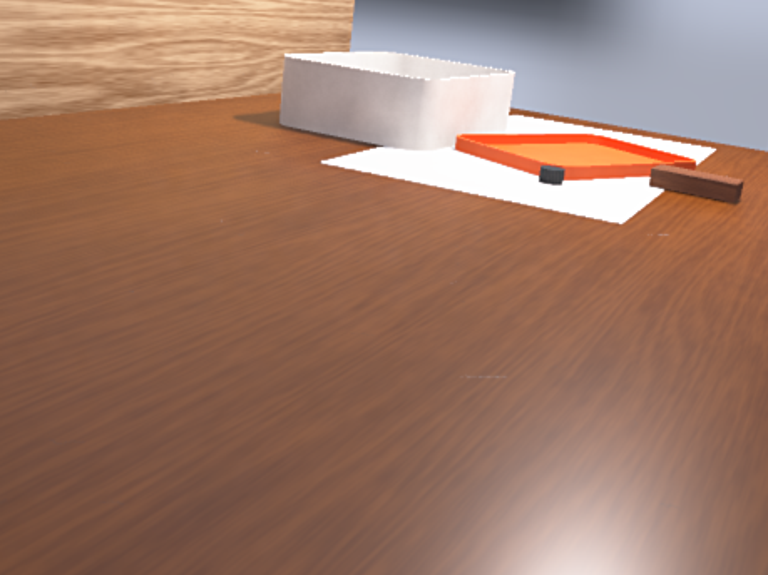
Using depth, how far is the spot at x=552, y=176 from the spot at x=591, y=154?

about 8.3 inches

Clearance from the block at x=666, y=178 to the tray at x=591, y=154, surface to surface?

about 0.9 inches

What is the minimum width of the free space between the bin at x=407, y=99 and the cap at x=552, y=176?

about 5.6 inches

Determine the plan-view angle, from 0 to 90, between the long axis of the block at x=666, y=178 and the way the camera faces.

about 61 deg

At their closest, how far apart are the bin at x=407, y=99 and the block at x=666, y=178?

about 8.8 inches

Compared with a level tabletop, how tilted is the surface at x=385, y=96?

about 90 deg

